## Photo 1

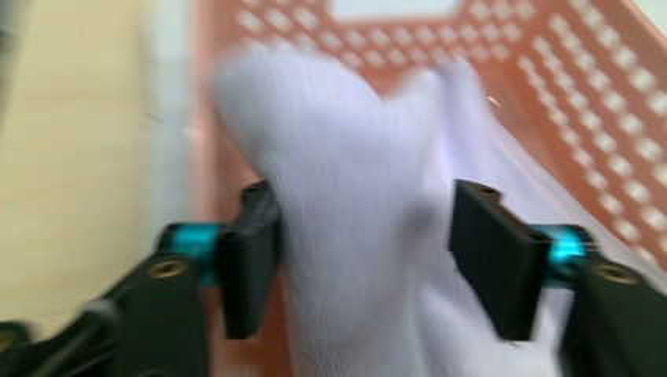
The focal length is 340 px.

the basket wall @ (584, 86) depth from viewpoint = 19.5 cm
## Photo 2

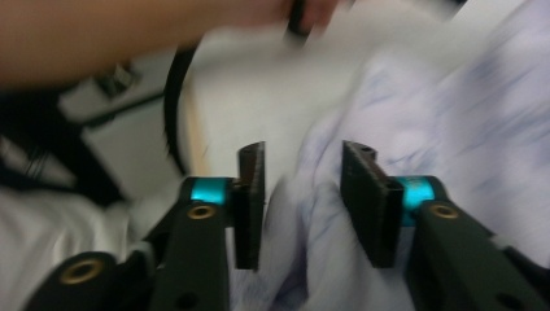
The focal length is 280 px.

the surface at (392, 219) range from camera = 7.2 cm
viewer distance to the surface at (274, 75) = 28.7 cm
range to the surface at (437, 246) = 5.5 cm
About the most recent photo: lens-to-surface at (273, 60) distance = 30.6 cm
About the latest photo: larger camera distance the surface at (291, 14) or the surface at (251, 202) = the surface at (291, 14)
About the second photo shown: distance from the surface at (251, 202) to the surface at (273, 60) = 25.9 cm
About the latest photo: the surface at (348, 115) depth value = 21.6 cm
